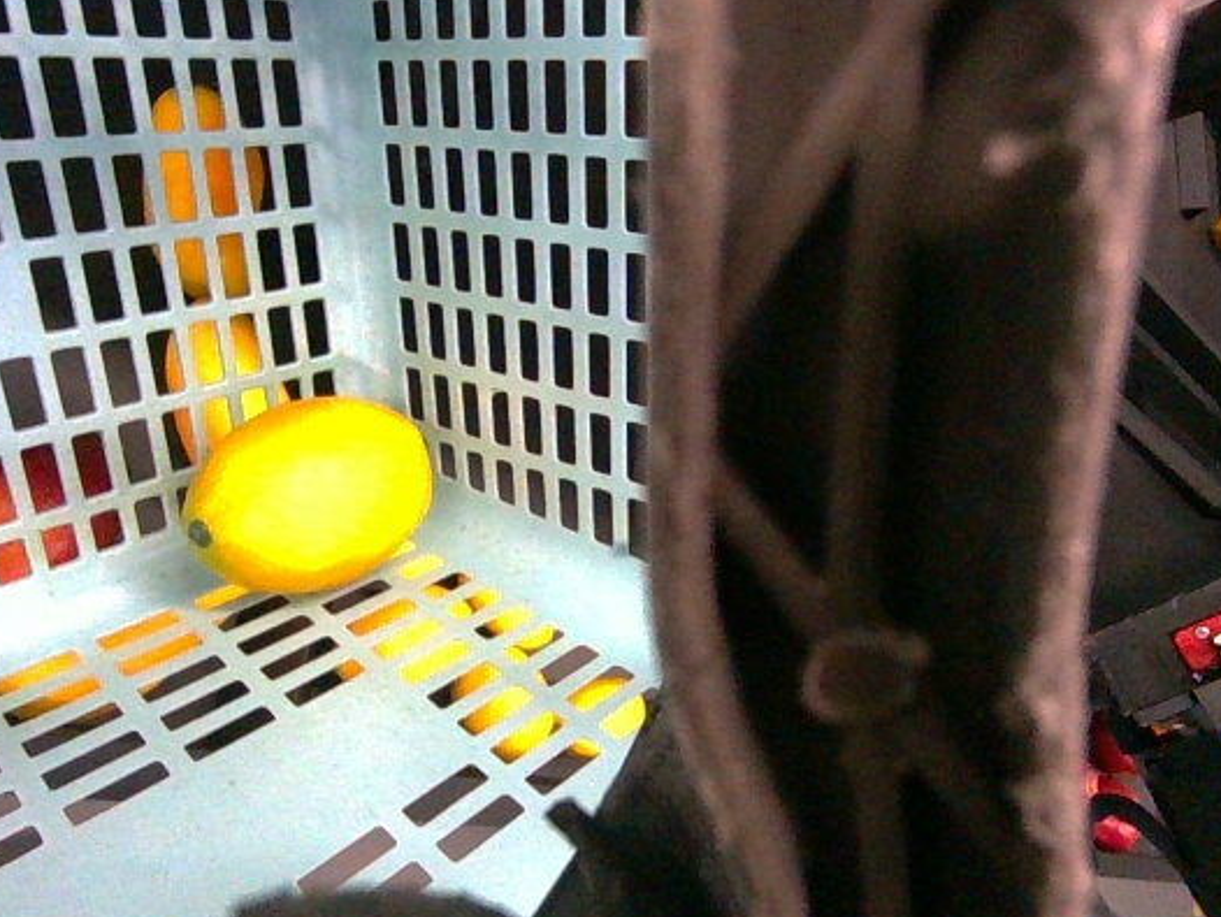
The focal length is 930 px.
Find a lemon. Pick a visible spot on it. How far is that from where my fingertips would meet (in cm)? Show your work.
Where the fingertips would meet: pixel (750, 620), depth: about 10.2 cm
Lemon: pixel (316, 488), depth: about 30.5 cm
Ahead = object depth - fingertip depth = 30.5 - 10.2 = 20.3 cm
Right of the fingertips: about -12.5 cm
Down from the fingertips: about 0.0 cm
Total distance = sqrt(ahead^2 + right^2 + down^2) = sqrt(20.3^2 + (-12.5)^2 + 0.0^2) = 23.8 cm
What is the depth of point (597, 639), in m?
0.298
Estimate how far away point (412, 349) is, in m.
0.340
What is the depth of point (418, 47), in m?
0.285
